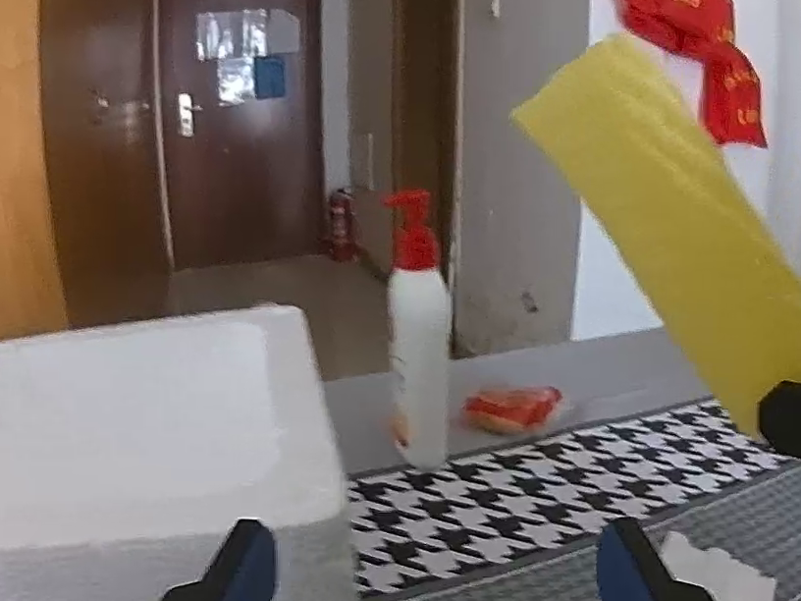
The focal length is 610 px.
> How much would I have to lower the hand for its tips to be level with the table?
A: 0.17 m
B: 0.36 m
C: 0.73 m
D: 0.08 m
A
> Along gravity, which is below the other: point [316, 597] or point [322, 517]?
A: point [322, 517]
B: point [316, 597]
B
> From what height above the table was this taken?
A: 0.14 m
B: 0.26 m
B
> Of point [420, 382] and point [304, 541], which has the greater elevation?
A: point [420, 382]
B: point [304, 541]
B
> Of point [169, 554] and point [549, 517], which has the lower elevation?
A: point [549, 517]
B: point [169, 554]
A
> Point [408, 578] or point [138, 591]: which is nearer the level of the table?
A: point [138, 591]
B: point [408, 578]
B
